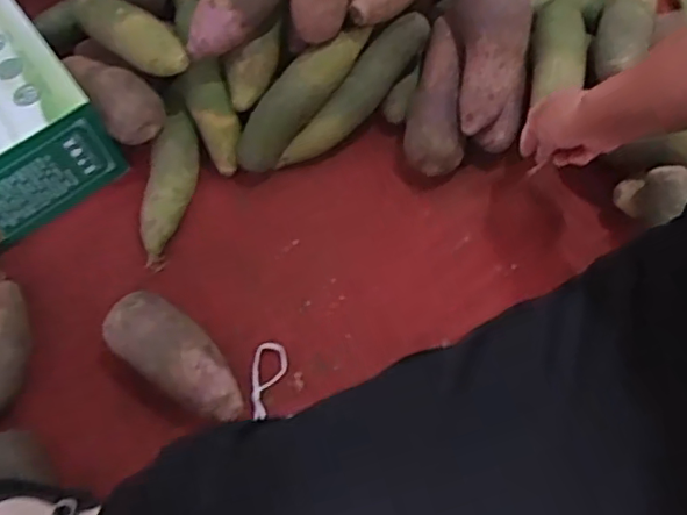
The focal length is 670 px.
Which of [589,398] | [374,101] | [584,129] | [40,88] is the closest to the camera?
[589,398]

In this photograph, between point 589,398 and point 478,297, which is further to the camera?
point 478,297

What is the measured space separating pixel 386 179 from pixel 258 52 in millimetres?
208

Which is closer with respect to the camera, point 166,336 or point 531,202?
point 166,336

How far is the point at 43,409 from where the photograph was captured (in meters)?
0.68

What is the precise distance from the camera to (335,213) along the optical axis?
0.77 meters

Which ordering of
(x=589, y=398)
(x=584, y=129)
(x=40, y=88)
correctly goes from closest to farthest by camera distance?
(x=589, y=398) < (x=584, y=129) < (x=40, y=88)

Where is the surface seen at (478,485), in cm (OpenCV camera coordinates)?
(5.3, 9.0, 27.0)

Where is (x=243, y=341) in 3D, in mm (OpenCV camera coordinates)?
(-104, 87, 699)

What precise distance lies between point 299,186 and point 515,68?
0.28m

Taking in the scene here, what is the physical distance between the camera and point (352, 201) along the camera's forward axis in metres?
0.78

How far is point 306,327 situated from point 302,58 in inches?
11.86

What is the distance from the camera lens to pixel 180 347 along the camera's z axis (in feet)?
2.07

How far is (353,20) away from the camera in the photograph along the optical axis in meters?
0.74

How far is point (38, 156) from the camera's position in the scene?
2.294 ft

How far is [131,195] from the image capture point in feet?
2.66

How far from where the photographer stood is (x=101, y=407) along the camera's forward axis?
2.289 ft

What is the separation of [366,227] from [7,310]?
388 millimetres

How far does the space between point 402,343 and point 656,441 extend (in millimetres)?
438

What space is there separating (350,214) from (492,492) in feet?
1.74

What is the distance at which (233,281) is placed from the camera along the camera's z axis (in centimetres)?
72.8

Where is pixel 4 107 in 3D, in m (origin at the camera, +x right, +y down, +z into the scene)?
(-0.357, -0.158, 0.697)
